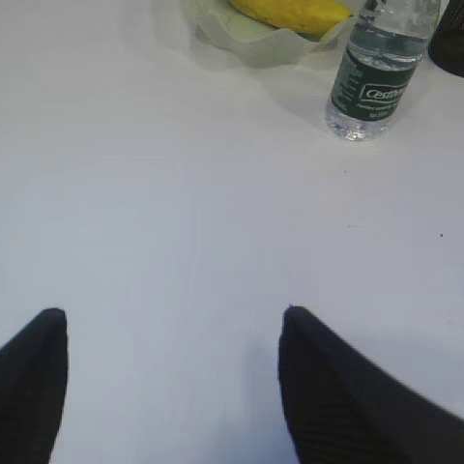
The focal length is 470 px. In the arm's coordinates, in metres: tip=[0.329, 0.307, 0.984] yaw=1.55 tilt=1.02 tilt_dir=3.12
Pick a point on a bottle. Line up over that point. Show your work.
Bottle: pixel (377, 69)
Where the gripper would land: below the image
Error right in the image ~ 0.170 m
Error up in the image ~ 0.286 m
Image right, in the arm's axes = (cos(yaw), sin(yaw)) = (cos(1.55), sin(1.55)) = (0.021, 1.000)
Image up, in the arm's axes = (-sin(yaw), cos(yaw)) = (-1.000, 0.021)
Move = error right * image right + error up * image up = 0.170 * (0.021, 1.000) + 0.286 * (-1.000, 0.021) = (-0.282, 0.176) m
Goal = tip + move = (0.329, 0.307) + (-0.282, 0.176) = (0.047, 0.483) m
Distance to move = sqrt((-0.282)**2 + 0.176**2) = 0.332 m
Lined up already (within 0.02 m)? 0.332 >= 0.02, so no
